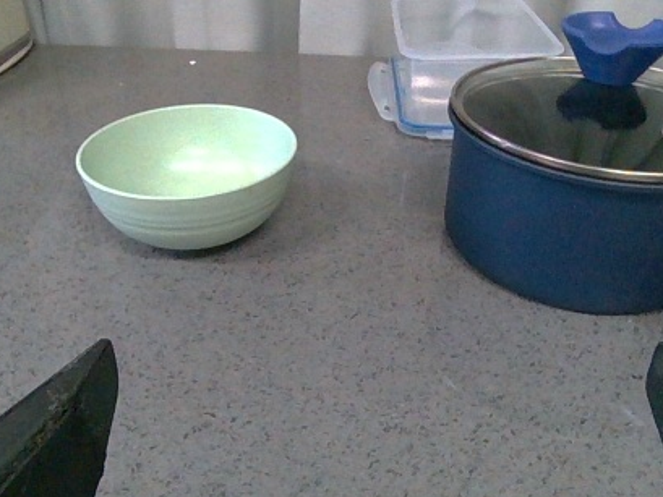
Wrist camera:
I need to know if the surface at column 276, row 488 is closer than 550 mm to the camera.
yep

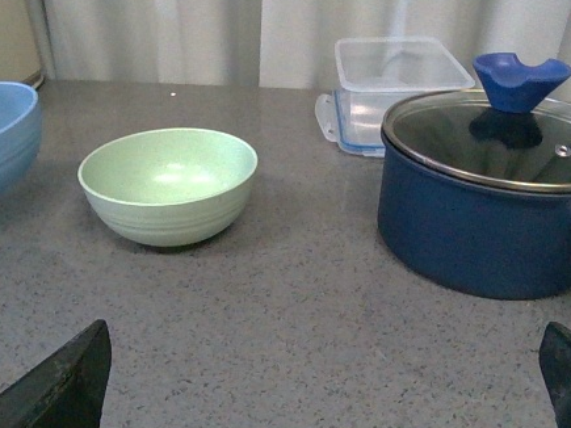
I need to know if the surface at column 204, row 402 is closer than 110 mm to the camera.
nope

